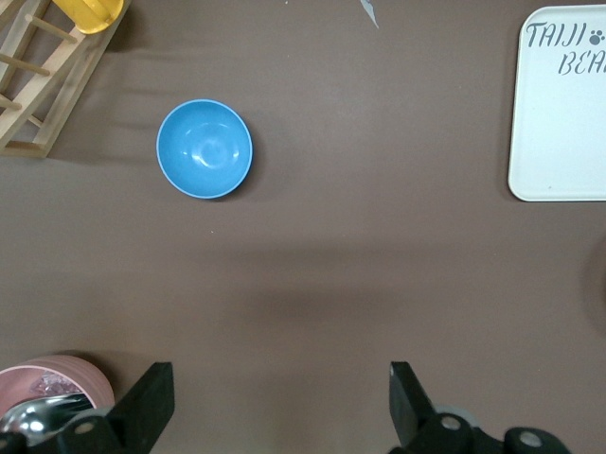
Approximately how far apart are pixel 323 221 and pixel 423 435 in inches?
18.43

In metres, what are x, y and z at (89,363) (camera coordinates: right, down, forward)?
(-0.355, 0.218, 0.597)

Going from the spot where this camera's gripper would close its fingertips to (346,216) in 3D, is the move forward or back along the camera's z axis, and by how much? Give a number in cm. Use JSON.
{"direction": "forward", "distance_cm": 39.5}

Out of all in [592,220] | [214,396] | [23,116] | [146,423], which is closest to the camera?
[146,423]

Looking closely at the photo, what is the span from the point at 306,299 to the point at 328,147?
239 millimetres

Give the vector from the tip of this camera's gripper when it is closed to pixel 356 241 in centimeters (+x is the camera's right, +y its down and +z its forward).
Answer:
(8.8, -4.6, 40.1)

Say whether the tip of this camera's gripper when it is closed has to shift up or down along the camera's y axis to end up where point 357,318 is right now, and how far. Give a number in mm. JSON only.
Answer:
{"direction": "down", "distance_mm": 77}

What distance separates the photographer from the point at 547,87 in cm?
51.3

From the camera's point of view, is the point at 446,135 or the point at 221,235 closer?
the point at 446,135

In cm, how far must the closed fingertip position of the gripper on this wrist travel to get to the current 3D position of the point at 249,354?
47.1

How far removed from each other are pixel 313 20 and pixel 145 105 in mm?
276

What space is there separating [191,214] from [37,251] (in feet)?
0.88

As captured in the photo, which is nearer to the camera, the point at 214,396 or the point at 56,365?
the point at 56,365

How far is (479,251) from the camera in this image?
1.836ft

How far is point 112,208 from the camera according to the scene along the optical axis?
575 millimetres

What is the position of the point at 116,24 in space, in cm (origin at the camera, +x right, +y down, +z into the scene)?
(-26.8, -29.4, 51.6)

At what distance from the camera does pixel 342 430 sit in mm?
622

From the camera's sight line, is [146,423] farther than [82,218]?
No

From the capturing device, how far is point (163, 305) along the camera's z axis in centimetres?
59.9

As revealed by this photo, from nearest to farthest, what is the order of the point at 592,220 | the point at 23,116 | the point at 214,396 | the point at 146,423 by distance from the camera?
the point at 146,423
the point at 23,116
the point at 592,220
the point at 214,396

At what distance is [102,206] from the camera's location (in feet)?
1.89

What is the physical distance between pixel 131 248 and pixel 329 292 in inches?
12.75

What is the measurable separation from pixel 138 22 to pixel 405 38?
1.260 ft

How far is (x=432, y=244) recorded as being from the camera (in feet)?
1.84

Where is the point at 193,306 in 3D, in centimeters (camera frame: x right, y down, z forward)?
(-18.3, 12.4, 59.6)

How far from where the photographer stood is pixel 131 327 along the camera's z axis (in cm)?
60.8

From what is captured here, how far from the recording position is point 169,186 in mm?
565
